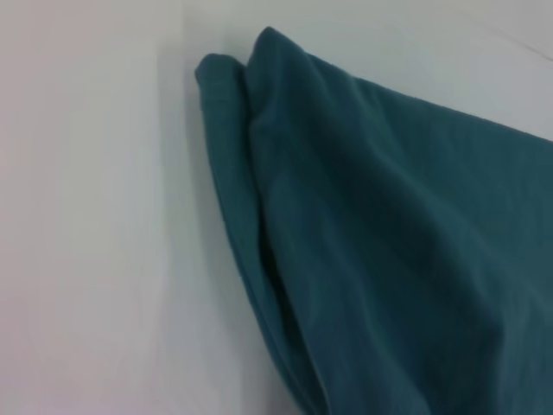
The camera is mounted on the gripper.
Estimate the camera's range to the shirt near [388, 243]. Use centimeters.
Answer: Around 23 cm
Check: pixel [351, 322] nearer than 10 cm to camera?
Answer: No
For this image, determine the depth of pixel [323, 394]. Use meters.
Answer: Around 0.21 m
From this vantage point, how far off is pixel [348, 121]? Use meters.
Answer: Around 0.22 m
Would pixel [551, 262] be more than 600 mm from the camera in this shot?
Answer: No
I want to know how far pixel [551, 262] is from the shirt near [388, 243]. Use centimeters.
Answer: Around 13 cm
